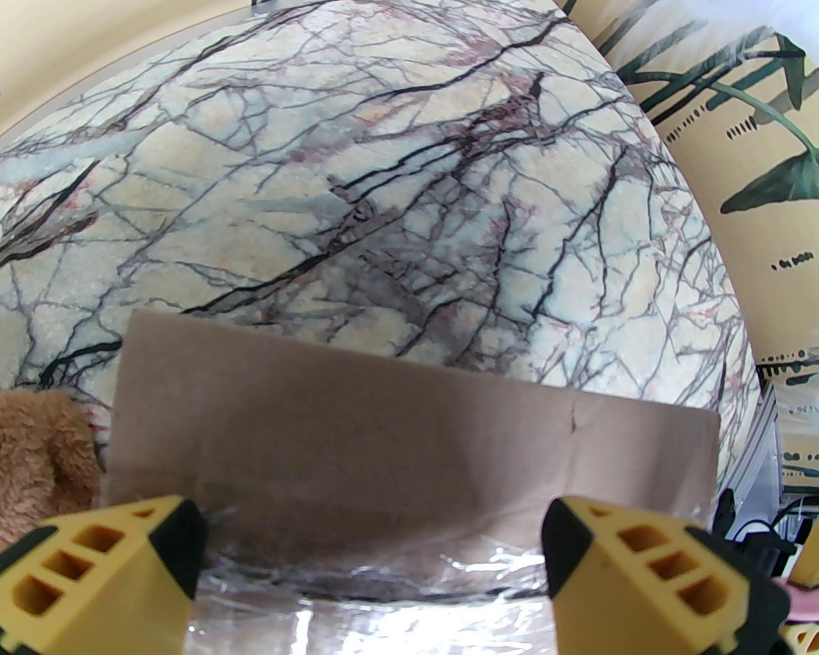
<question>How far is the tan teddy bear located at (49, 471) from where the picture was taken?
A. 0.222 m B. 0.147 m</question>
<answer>B</answer>
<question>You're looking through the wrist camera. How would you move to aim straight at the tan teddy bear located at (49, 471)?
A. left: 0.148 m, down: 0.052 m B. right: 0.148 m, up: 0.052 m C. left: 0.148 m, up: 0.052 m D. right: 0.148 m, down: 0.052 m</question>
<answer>A</answer>
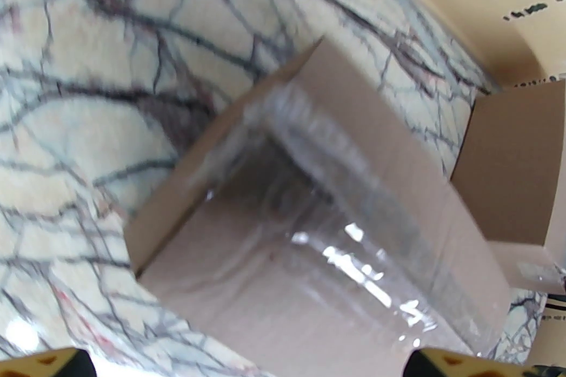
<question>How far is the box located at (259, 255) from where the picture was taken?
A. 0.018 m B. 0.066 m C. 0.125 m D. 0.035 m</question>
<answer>C</answer>
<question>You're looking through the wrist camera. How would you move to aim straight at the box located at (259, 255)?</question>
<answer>right: 0.010 m, up: 0.007 m</answer>
